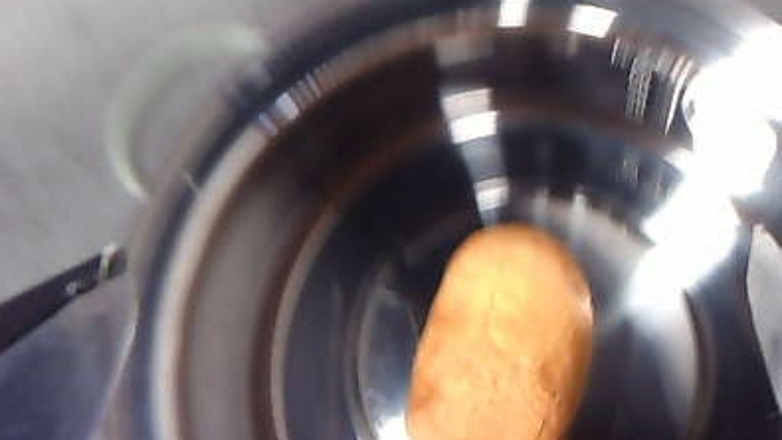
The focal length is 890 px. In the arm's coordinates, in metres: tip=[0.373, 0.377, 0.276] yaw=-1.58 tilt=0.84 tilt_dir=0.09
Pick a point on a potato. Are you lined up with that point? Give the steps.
Potato: at (505, 341)
Where the gripper would land, going straight down: (494, 411)
Offset right in the picture ~ 0.004 m
Offset up in the picture ~ 0.019 m
Picture right, in the arm's axes = (cos(yaw), sin(yaw)) = (cos(-1.58), sin(-1.58)) = (-0.009, -1.000)
Picture up, in the arm's axes = (-sin(yaw), cos(yaw)) = (1.000, -0.009)
Move = offset right * picture right + offset up * picture up = 0.004 * (-0.009, -1.000) + 0.019 * (1.000, -0.009) = (0.019, -0.004) m
Goal = tip + move = (0.373, 0.377) + (0.019, -0.004) = (0.392, 0.373) m
Distance to move = sqrt(0.019**2 + (-0.004)**2) = 0.019 m
Lined up (within 0.02 m)? 0.019 < 0.02, so yes
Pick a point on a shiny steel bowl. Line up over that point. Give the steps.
Shiny steel bowl: at (612, 108)
Where the gripper would land, going straight down: (494, 411)
Offset right in the picture ~ 0.044 m
Offset up in the picture ~ 0.106 m
Picture right, in the arm's axes = (cos(yaw), sin(yaw)) = (cos(-1.58), sin(-1.58)) = (-0.009, -1.000)
Picture up, in the arm's axes = (-sin(yaw), cos(yaw)) = (1.000, -0.009)
Move = offset right * picture right + offset up * picture up = 0.044 * (-0.009, -1.000) + 0.106 * (1.000, -0.009) = (0.106, -0.045) m
Goal = tip + move = (0.373, 0.377) + (0.106, -0.045) = (0.479, 0.332) m
Distance to move = sqrt(0.106**2 + (-0.045)**2) = 0.115 m
Lined up to begin with (within 0.02 m)? 0.115 >= 0.02, so no
